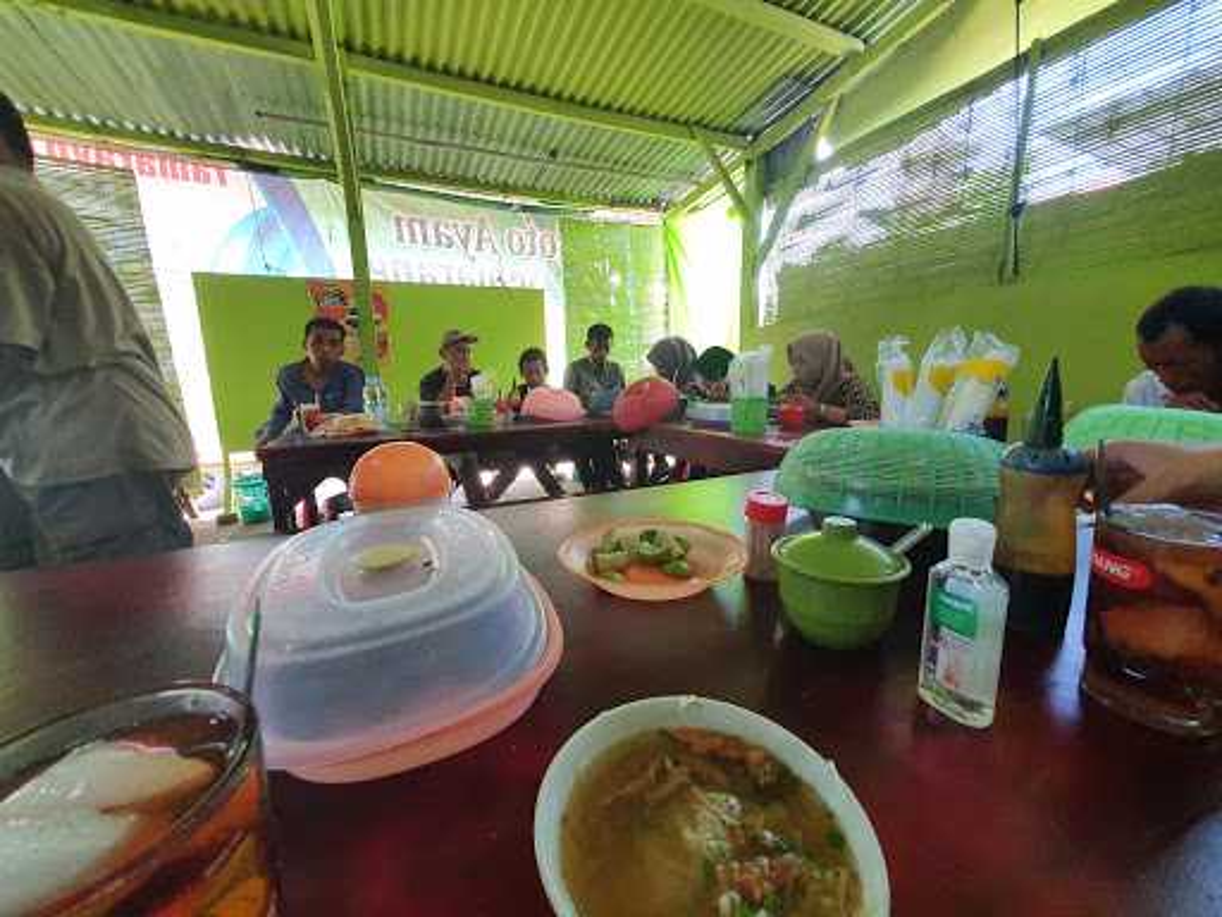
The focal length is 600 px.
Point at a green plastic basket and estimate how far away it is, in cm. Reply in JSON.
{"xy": [893, 476], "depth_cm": 54.0}
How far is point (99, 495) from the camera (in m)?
0.853
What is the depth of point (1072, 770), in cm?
33.5
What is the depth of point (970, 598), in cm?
35.8
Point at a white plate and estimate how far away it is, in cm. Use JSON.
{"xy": [702, 557], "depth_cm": 59.6}
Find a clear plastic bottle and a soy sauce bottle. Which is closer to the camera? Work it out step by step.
Clear plastic bottle: pixel (965, 626), depth ≈ 36.0 cm
Soy sauce bottle: pixel (1041, 519), depth ≈ 43.1 cm
Depths: 36.0 < 43.1
Closer to the camera: clear plastic bottle
